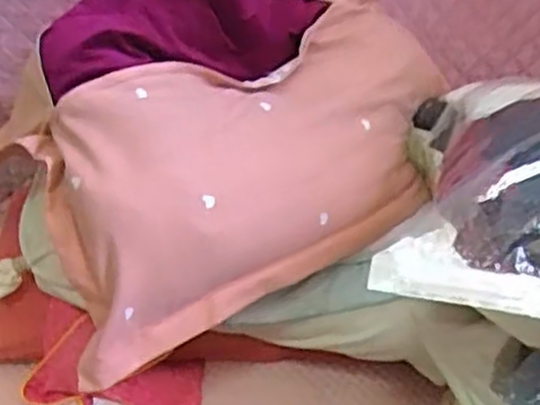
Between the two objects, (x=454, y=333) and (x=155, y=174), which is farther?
(x=454, y=333)

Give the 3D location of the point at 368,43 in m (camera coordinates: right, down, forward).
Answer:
(0.123, -0.200, 0.956)

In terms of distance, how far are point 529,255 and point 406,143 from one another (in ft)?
1.237

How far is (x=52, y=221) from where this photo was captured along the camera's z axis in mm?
800

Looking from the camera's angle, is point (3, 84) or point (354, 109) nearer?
point (354, 109)

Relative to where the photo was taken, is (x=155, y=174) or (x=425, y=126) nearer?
(x=155, y=174)

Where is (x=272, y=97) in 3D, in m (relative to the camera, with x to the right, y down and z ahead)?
(0.002, -0.122, 0.879)

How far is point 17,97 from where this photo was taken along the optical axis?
105.3 cm

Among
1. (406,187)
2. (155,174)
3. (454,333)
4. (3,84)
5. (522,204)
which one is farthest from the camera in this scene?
(3,84)

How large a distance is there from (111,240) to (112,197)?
45 mm

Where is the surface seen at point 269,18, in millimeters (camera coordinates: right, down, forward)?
(-2, -225, 919)

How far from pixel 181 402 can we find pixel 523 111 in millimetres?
535

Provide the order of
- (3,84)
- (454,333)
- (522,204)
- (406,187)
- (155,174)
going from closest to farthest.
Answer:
(522,204)
(155,174)
(454,333)
(406,187)
(3,84)

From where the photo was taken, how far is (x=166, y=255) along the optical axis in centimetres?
75.3

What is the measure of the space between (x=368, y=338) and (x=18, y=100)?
23.35 inches

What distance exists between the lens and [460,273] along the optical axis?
61.6 cm

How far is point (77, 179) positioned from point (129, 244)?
0.304 feet

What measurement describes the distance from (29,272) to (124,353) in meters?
0.221

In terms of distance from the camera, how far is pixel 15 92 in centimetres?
105.2

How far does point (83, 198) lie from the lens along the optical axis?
0.766 meters

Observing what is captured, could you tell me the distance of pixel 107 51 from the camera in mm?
815

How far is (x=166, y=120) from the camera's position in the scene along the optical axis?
0.793 meters

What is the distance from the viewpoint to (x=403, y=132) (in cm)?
97.5
